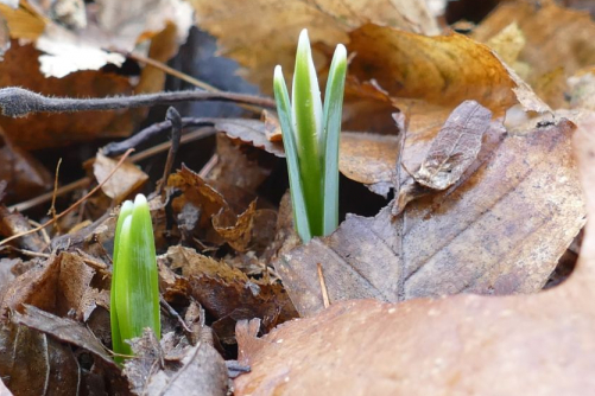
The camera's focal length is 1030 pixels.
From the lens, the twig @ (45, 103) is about 23.4 centimetres away.
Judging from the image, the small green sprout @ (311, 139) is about 4.2 centimetres long.
